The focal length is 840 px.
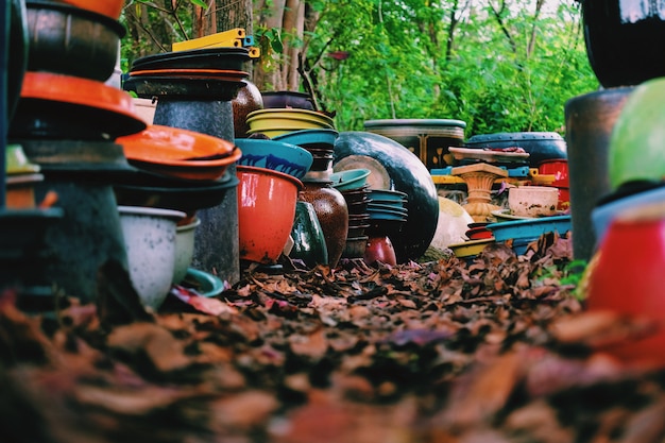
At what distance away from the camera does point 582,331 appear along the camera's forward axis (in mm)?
1256

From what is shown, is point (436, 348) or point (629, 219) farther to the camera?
point (436, 348)

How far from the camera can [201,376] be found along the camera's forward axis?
52.5 inches

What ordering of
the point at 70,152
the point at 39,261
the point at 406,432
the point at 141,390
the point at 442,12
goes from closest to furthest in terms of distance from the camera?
the point at 406,432
the point at 141,390
the point at 39,261
the point at 70,152
the point at 442,12

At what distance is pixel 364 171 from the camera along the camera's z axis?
6.06 m

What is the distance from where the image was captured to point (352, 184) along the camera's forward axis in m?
5.83

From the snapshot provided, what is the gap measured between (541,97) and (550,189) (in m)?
7.72

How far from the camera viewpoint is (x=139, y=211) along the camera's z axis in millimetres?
2299

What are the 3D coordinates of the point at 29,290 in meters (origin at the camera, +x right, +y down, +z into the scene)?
(-0.60, 0.14, 1.66)

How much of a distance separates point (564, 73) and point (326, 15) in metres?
4.55

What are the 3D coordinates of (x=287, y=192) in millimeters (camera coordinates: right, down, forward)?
(-224, -142, 4145)

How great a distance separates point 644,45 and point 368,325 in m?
1.25

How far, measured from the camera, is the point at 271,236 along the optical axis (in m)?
4.13

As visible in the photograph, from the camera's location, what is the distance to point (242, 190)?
13.4ft

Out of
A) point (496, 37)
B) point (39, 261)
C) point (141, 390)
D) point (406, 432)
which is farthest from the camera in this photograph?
point (496, 37)

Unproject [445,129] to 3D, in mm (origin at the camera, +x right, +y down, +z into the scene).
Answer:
(1199, -979, 8852)

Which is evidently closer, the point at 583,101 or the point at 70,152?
the point at 70,152

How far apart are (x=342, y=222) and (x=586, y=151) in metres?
2.66

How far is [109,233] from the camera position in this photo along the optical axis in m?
2.07

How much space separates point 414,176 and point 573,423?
19.2 ft

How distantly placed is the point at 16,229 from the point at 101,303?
1.56 feet

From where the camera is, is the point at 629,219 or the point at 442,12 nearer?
the point at 629,219

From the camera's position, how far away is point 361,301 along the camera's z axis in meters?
3.68
